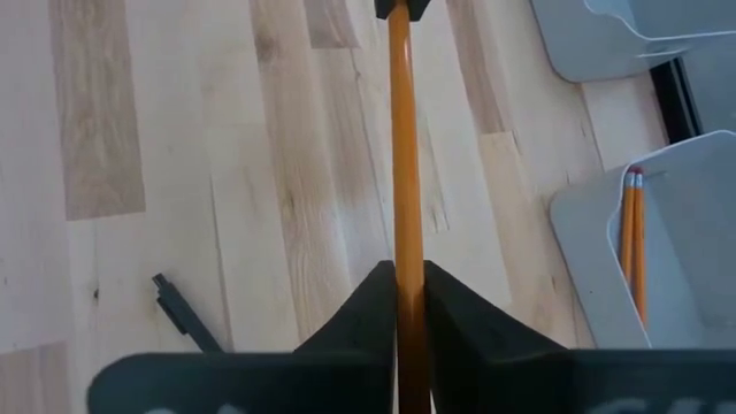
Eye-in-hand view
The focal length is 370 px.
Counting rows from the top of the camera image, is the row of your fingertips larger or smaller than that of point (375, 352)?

The row number is smaller for the fingertips.

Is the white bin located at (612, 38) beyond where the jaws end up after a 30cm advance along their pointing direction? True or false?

false

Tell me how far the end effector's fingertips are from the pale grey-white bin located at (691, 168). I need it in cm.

About 35.7cm.

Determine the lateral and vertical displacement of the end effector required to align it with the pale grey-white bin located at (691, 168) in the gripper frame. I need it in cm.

You'd move 27.5cm right and 2.6cm down.

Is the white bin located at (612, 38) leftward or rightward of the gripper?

Right, as far as I can tell.

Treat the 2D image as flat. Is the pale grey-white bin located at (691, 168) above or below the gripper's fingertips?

In the 2D image, the pale grey-white bin located at (691, 168) is above the gripper's fingertips.

